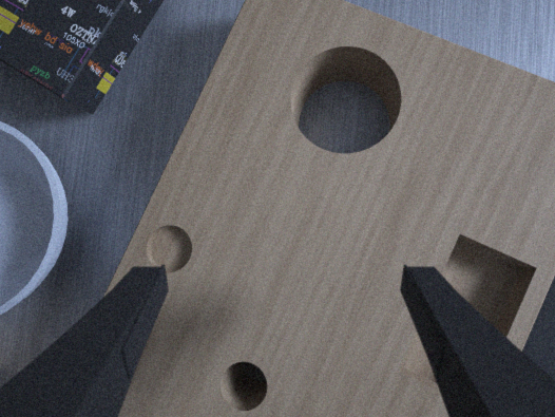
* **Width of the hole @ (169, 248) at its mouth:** 1.8 centimeters
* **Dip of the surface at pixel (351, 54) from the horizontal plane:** 90°
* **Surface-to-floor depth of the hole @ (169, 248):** 0.4 centimeters
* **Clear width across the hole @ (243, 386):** 1.7 centimeters
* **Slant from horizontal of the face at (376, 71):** 90°
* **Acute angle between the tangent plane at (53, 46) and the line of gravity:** 90°
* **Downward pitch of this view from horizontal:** 81°
